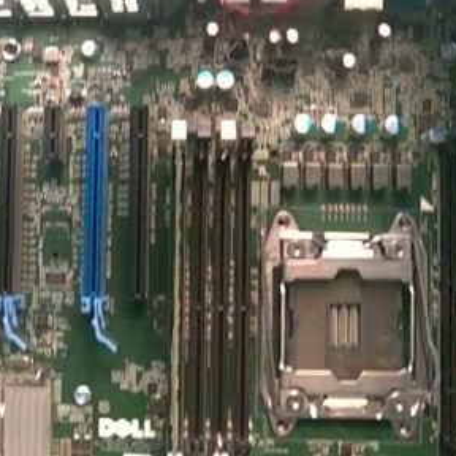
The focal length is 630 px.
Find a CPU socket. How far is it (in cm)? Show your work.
Location: (342, 307)
Endpoints: (345, 233), (345, 420)
Size in pixels = 420 - 233 = 187 px
Real size ~ 8.6 cm
Depth = focal length * real size / size in pixels = 630 * 8.6 / 187 = 29.0 cm
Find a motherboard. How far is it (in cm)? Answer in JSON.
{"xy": [216, 241], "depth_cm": 29.4}
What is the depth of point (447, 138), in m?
0.29
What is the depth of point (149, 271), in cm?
29.5
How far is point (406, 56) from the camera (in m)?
0.30
